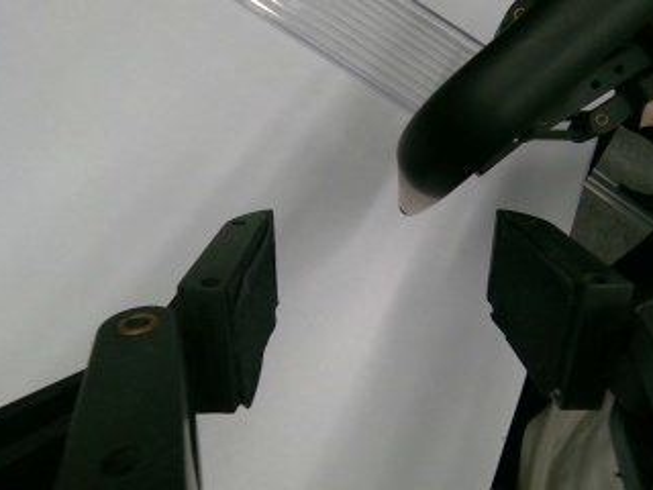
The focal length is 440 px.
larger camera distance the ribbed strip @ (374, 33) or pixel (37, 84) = the ribbed strip @ (374, 33)
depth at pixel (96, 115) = 10.0 inches
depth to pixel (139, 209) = 9.4 inches
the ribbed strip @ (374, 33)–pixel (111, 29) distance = 7.0 inches
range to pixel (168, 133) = 10.2 inches
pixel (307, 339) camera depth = 9.2 inches
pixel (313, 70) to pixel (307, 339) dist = 7.2 inches
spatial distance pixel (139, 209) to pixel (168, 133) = 2.0 inches
